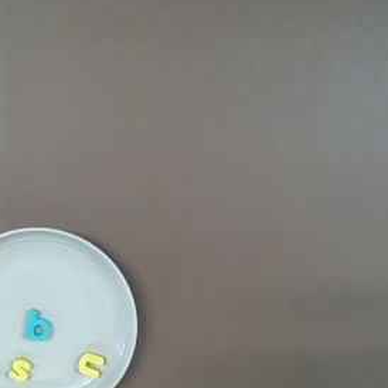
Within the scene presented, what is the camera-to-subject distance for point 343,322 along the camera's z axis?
23.10 inches

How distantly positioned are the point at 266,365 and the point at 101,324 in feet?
0.587

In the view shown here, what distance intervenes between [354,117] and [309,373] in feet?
0.865

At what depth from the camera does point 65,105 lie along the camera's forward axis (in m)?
0.542

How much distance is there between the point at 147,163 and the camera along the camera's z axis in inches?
21.84

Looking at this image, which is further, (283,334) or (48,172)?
(283,334)

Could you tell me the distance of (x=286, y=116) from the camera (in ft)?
1.875

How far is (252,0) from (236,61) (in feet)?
0.194

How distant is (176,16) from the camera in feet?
1.816

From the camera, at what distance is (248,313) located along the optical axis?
57.4cm

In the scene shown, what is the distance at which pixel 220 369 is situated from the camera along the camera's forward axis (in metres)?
0.572

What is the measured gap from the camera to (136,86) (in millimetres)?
551

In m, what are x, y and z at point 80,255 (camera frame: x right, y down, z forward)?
(-0.115, 0.062, 0.540)

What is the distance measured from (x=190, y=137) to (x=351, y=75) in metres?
0.168

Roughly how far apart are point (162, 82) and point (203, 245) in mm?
167

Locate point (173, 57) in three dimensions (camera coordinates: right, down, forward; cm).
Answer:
(-2.2, -13.3, 55.5)

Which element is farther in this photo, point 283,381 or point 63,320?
point 283,381

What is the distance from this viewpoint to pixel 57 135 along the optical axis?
54.2 cm

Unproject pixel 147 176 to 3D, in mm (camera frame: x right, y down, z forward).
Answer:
(-47, -17, 555)

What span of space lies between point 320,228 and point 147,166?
0.186m

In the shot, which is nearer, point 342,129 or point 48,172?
point 48,172
